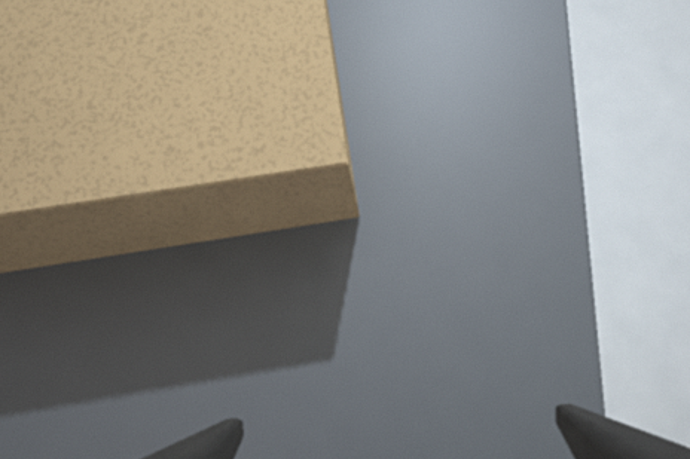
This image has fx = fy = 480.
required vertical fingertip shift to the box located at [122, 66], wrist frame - up by 10.8 centimeters
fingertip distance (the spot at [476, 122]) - 14.3 centimeters
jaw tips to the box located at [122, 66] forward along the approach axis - 4.8 centimeters
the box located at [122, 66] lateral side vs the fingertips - left
